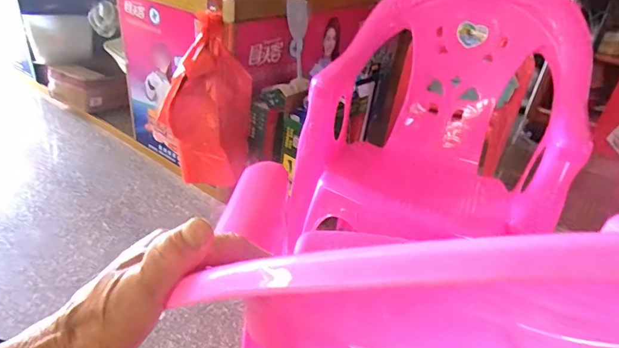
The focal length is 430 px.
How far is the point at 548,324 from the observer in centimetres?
18.5

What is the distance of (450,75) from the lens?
1.271 metres

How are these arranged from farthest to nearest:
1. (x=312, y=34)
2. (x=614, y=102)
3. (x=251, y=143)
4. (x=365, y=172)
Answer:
(x=614, y=102) > (x=312, y=34) > (x=251, y=143) > (x=365, y=172)

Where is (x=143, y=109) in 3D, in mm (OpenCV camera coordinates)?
(-664, -258, 1700)

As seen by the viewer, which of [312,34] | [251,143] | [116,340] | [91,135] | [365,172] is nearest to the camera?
[116,340]

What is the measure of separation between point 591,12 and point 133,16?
2.197 metres

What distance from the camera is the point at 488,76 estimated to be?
4.024ft

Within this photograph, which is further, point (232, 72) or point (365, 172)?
point (232, 72)

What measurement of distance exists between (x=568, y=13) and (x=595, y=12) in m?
1.430

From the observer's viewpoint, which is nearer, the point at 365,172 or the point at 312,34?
the point at 365,172

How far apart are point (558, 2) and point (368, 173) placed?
639 millimetres

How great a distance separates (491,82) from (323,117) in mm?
493

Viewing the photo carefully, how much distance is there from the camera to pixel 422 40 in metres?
1.278

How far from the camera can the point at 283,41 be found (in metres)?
1.525

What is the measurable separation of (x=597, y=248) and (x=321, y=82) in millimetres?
941

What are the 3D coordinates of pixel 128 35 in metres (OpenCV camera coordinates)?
(-0.676, -0.513, 1.593)

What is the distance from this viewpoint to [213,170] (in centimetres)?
141.2

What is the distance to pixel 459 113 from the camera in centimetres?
125.2

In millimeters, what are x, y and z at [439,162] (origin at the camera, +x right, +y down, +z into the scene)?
(361, -30, 1239)

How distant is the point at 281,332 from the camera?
0.947 feet

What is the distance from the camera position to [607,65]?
239.2cm

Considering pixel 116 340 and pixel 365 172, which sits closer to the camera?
pixel 116 340

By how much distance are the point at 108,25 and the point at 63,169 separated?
0.824 meters
